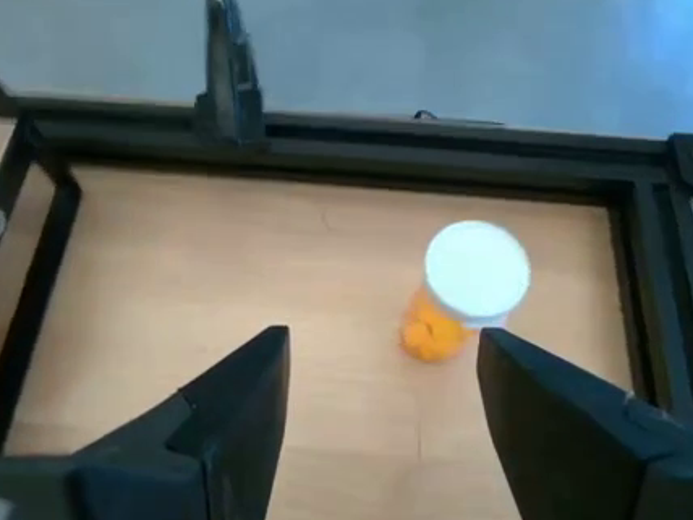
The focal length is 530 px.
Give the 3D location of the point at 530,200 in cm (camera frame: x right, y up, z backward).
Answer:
(7.4, 2.4, -21.3)

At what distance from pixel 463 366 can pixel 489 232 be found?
0.066 m

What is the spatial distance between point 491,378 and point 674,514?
4.5 cm

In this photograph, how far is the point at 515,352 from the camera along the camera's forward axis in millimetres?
94

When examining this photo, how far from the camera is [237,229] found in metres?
0.201

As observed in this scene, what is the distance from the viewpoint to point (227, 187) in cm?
20.8

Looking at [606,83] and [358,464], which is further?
[606,83]

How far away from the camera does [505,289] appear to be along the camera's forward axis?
12.9 cm

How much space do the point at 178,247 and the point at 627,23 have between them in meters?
1.604

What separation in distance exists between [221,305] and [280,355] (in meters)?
0.098

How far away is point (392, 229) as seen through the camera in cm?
20.5

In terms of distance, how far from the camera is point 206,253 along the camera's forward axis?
7.71 inches

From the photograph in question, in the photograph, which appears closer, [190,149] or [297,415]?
[297,415]

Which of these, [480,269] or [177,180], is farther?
[177,180]

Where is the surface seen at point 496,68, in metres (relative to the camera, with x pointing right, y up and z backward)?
(0.367, 0.469, -1.302)

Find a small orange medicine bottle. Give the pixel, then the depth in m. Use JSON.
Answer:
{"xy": [462, 292], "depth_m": 0.128}

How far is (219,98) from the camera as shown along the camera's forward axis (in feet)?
0.622

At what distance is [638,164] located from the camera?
0.202 meters
